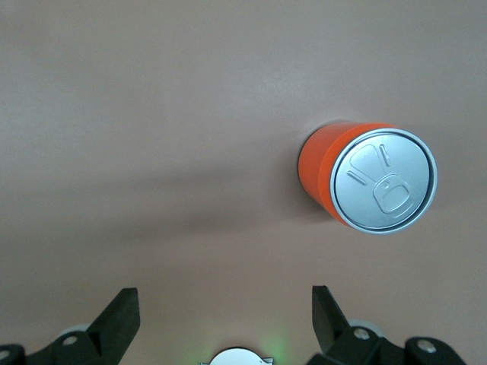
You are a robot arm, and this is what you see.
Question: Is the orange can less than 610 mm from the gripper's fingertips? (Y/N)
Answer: Y

